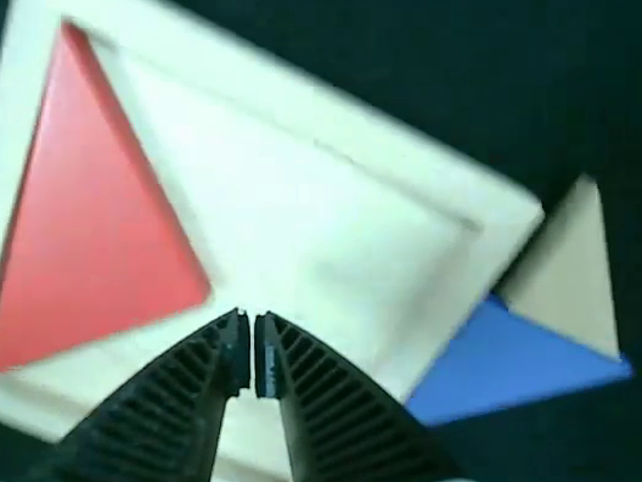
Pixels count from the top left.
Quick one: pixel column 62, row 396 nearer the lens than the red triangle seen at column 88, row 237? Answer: No
